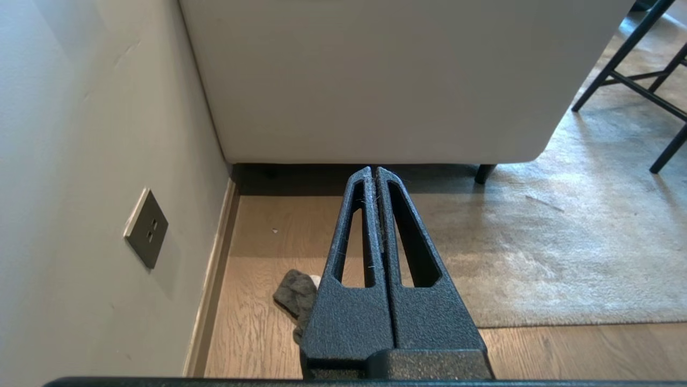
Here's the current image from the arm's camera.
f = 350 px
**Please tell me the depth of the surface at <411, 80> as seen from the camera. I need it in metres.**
0.751

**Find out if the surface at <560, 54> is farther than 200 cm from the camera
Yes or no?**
no

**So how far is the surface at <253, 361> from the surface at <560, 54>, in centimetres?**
90.9

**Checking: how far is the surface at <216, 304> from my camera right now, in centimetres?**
80.0

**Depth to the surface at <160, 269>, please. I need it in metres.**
0.555

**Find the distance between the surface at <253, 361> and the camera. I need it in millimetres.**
739

